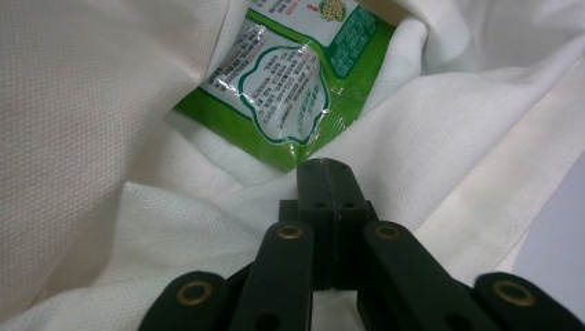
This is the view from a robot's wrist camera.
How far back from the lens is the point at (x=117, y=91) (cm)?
approximately 8.6 cm

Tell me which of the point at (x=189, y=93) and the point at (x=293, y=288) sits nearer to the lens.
the point at (x=293, y=288)

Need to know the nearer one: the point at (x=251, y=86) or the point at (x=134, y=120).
the point at (x=134, y=120)

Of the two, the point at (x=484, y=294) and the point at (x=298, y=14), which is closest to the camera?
the point at (x=484, y=294)

